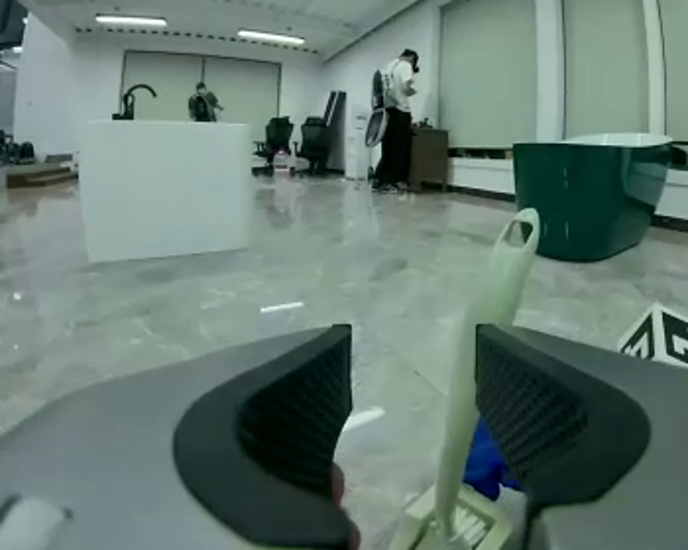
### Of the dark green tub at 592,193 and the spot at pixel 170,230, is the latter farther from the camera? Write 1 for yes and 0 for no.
1

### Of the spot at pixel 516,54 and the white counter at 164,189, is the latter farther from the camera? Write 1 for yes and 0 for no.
0

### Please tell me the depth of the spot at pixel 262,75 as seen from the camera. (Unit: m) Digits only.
5.15

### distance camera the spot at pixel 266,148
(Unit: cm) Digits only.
517

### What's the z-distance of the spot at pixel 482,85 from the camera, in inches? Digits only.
100

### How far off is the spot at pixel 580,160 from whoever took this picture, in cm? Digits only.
81

